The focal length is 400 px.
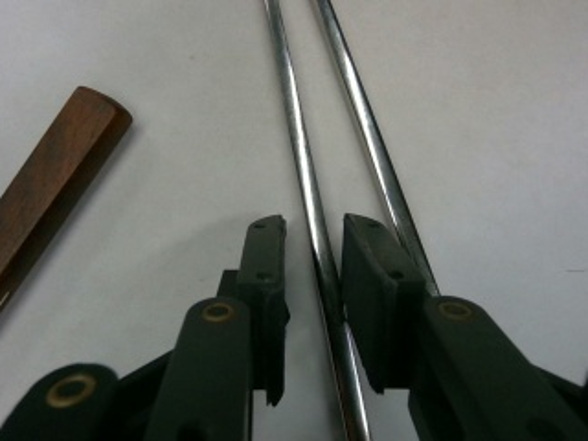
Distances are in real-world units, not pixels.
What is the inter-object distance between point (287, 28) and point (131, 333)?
0.329ft

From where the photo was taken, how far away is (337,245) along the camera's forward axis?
113 millimetres

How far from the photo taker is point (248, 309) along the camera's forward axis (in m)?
0.069

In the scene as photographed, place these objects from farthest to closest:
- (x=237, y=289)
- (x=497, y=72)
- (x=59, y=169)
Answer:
(x=497, y=72) → (x=59, y=169) → (x=237, y=289)

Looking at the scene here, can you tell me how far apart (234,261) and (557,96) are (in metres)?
0.110

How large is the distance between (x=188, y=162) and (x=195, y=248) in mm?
25

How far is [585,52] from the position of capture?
12.6 centimetres

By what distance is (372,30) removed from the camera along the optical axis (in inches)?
4.86

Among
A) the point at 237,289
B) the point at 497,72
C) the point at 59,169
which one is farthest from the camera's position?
the point at 497,72

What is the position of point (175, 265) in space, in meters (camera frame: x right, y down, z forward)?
(-0.033, 0.012, 0.110)

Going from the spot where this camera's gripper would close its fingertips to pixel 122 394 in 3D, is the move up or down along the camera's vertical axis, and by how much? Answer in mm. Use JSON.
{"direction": "down", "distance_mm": 18}

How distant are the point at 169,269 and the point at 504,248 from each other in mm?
95

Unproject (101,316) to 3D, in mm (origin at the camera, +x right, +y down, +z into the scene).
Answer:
(-52, 26, 106)

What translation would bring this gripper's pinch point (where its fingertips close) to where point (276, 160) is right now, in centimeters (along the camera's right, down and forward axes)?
(-1.1, -2.5, 0.2)

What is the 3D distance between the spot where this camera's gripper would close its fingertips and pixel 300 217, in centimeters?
1.0

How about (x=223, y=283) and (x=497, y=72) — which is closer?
(x=223, y=283)

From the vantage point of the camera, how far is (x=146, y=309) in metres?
0.107

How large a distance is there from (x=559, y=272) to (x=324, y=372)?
73mm

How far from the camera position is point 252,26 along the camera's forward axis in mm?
122

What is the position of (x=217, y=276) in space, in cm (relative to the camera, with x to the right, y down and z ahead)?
(-2.1, 1.6, 11.0)

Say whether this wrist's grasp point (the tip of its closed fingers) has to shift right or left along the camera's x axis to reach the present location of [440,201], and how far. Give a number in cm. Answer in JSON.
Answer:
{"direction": "right", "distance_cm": 3.6}

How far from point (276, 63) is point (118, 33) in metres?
0.049

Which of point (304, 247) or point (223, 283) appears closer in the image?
point (223, 283)

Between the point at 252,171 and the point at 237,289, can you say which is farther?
the point at 252,171

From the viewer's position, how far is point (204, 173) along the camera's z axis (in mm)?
114

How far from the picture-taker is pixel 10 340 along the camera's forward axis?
104 millimetres

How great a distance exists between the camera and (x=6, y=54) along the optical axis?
0.116m
